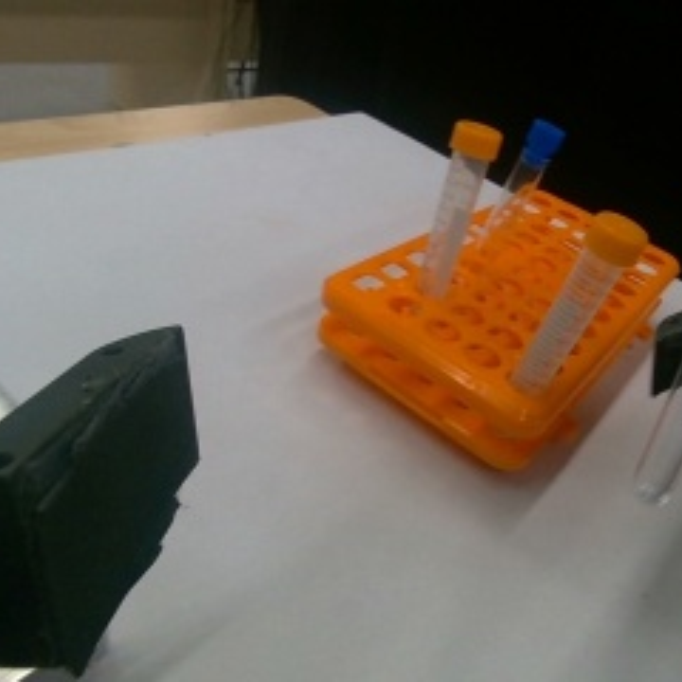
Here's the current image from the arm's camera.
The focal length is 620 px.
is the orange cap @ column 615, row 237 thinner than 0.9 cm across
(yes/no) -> No.
